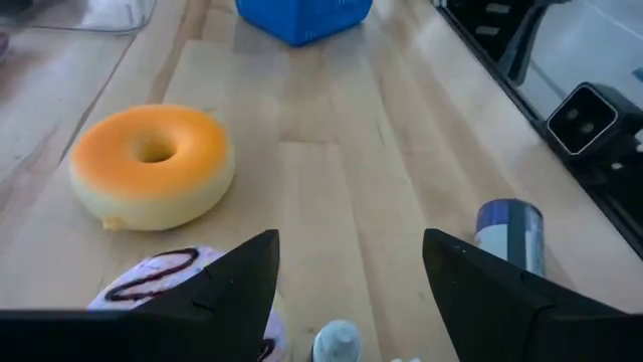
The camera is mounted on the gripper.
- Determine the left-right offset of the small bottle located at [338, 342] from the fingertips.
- Left 0.2 inches.
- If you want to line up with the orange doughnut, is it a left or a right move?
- Left.
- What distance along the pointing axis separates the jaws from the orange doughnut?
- About 2.4 inches.
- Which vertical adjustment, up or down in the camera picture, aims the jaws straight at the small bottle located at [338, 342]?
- Down.
